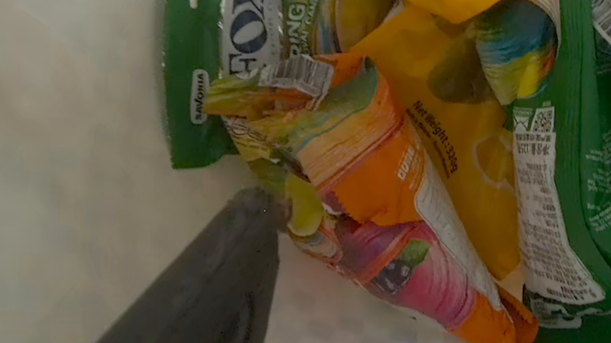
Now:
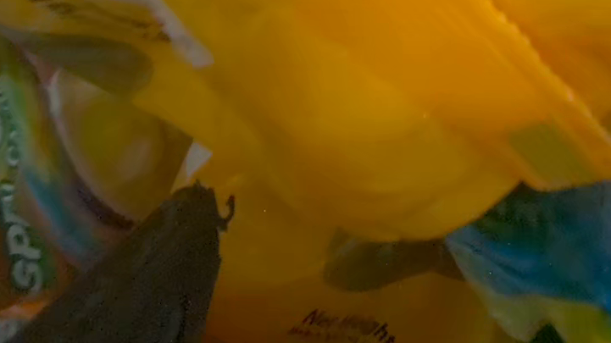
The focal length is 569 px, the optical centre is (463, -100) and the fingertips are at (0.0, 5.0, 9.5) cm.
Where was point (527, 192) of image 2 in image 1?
out of view
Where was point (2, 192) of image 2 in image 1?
[293, 37]
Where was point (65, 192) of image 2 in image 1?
[330, 34]
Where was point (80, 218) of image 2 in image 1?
[330, 47]
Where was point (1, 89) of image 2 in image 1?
out of view
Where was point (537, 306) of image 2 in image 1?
[510, 63]
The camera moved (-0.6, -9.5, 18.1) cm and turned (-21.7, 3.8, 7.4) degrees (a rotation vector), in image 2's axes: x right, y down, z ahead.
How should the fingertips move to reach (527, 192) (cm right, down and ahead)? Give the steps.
Same point in image 1: out of view, so can't triangulate
Estimated depth ≈ 8.6 cm
Right of the camera ≈ 1.0 cm
Down from the camera ≈ 4.2 cm
Offset = (right, down, depth) - fingertips = (1.0, 4.2, 8.6) - (0.0, 5.0, 9.5) = (1.0, -0.8, -0.9) cm
Is that point where the fingertips would close? maybe
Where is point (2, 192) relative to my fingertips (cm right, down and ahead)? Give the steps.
Same point in image 1: (293, 37)
Lens distortion: small
Without the rotation = (293, 37) rotated by (21.7, -3.8, -7.4) degrees = (261, -157)
Disparity in y = -157 - 192 = -349 px
Pixels from centre = -157 - (-100) = -57 px
Depth = (focal length * move down - pixels from centre * move ahead) / disparity = (569 * (-9.5) - (-57) * 18.1) / (-349) = (-5405.5 - (-1031.7)) / (-349) = -4373.8 / (-349) = 12.5 cm
Right of the camera ≈ -10.1 cm
Down from the camera ≈ 6.1 cm
Offset = (right, down, depth) - fingertips = (-10.1, 6.1, 12.5) - (0.0, 5.0, 9.5) = (-10.1, 1.1, 3.0) cm
Is that point where the fingertips would close? no
